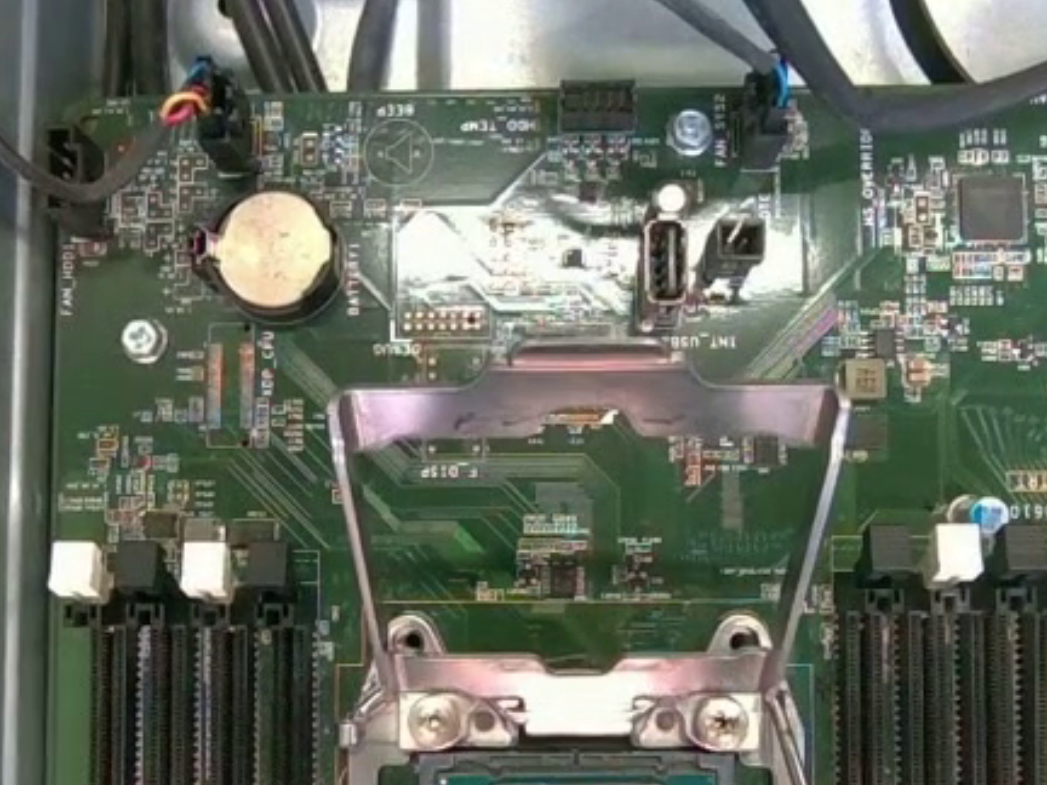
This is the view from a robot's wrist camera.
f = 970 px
If the silver bracket at <447, 698> is towed to the left on screen, is it being pulled toward the chip at <992, 202>?
Answer: no
The arm must reach the chip at <992, 202>, starting from the silver bracket at <447, 698>; which direction across the image is that, left or right?
Answer: right
